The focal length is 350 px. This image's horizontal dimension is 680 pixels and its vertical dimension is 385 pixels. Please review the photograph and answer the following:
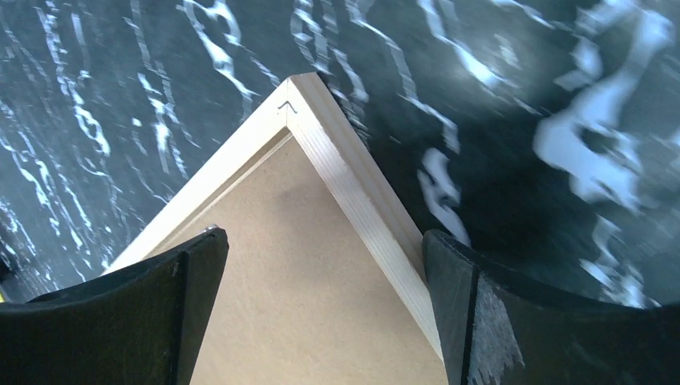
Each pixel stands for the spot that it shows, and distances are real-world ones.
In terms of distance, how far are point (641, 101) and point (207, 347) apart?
0.325 meters

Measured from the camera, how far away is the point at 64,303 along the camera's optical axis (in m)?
0.069

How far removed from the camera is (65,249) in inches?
15.30

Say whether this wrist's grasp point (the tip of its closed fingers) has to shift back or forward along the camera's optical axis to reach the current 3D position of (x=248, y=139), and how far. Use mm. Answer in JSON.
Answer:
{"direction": "forward", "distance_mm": 22}

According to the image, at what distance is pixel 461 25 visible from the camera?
0.120m

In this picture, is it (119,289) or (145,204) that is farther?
(145,204)

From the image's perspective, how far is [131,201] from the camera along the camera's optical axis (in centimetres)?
27.7

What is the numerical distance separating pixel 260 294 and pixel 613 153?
197 millimetres

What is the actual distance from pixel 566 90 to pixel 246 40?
0.137 metres

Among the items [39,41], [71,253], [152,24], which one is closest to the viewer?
[152,24]

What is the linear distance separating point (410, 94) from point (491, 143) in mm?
36

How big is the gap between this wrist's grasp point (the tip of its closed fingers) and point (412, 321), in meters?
0.064

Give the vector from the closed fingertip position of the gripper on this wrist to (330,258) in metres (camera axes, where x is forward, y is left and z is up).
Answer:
(0.032, -0.003, -0.015)

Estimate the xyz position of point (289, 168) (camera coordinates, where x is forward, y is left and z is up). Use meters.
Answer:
(0.174, 0.026, 0.014)

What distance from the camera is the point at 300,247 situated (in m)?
0.190

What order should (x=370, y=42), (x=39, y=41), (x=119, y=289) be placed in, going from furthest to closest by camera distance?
1. (x=39, y=41)
2. (x=370, y=42)
3. (x=119, y=289)

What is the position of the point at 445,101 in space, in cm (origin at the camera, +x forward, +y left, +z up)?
(13.2, -4.0, 3.6)

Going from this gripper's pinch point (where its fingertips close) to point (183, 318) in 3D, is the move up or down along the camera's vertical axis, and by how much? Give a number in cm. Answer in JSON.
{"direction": "down", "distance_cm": 2.0}

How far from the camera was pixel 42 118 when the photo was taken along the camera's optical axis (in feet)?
0.993

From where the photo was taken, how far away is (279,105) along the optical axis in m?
0.151

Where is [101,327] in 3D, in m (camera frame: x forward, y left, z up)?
(0.070, 0.049, -0.027)

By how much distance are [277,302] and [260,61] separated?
0.467ft

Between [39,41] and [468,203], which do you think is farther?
[39,41]

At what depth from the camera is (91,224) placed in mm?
330

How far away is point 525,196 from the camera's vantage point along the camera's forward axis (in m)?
0.130

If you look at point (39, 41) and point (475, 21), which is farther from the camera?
point (39, 41)

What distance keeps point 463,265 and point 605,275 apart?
0.213ft
